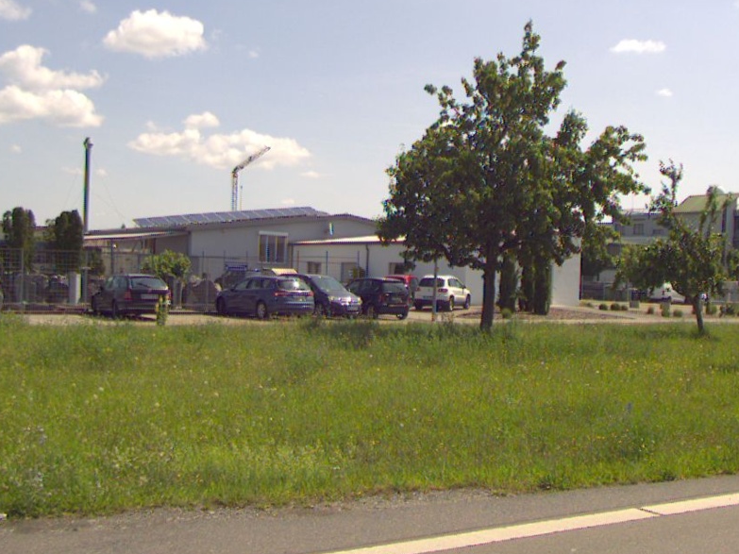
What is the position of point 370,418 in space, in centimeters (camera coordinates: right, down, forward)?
(0, 145, 988)

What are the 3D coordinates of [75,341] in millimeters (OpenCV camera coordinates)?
(-4447, 933, 13787)

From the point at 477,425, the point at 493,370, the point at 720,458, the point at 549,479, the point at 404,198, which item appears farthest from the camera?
the point at 404,198

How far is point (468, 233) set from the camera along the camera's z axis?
70.3ft

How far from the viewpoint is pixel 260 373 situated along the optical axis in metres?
11.2

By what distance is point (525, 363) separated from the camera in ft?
48.1

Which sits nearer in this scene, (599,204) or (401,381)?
(401,381)

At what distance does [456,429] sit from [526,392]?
201cm

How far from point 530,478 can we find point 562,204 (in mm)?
13782

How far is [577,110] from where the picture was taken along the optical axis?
2153 centimetres

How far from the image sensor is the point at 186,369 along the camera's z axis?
39.6 feet

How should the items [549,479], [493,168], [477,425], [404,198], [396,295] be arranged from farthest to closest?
[396,295], [404,198], [493,168], [477,425], [549,479]

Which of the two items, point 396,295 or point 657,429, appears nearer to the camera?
point 657,429

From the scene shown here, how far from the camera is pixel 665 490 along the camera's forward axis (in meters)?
7.48

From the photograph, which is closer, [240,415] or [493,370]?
[240,415]

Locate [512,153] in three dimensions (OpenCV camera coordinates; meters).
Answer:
(2.88, -2.40, 19.01)

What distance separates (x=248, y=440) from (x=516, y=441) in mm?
2551

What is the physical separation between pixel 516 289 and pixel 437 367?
105 feet

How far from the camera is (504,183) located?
63.2 feet

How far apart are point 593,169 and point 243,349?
30.8 feet

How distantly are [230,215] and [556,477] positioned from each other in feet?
185

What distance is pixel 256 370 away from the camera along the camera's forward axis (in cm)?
1123

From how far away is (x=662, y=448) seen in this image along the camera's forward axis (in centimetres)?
840
